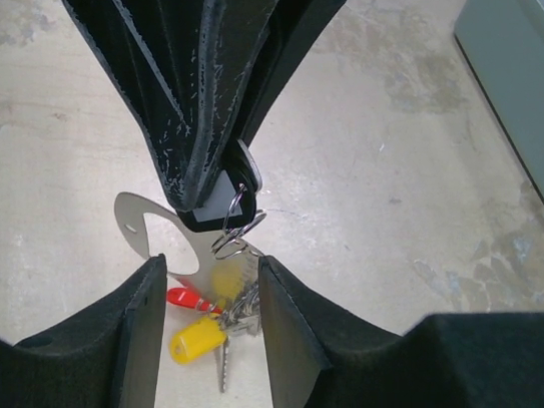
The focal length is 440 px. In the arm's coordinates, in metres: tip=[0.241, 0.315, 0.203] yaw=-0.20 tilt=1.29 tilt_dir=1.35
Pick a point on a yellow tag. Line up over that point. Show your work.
Yellow tag: pixel (199, 338)
Going straight down, the gripper lands at: (199, 323)
Gap right in the picture ≈ 0.001 m
Gap up in the picture ≈ -0.009 m
Picture right, in the arm's axes = (cos(yaw), sin(yaw)) = (cos(-0.20), sin(-0.20)) = (0.980, -0.199)
Picture up, in the arm's axes = (-sin(yaw), cos(yaw)) = (0.199, 0.980)
Move = gap right * picture right + gap up * picture up = 0.001 * (0.980, -0.199) + (-0.009) * (0.199, 0.980) = (-0.001, -0.009) m
Goal = tip + move = (0.241, 0.315) + (-0.001, -0.009) = (0.240, 0.306) m
Length of the move = sqrt((-0.001)^2 + (-0.009)^2) = 0.009 m
Lined up before moving (within 0.02 m)? 0.009 < 0.02, so yes
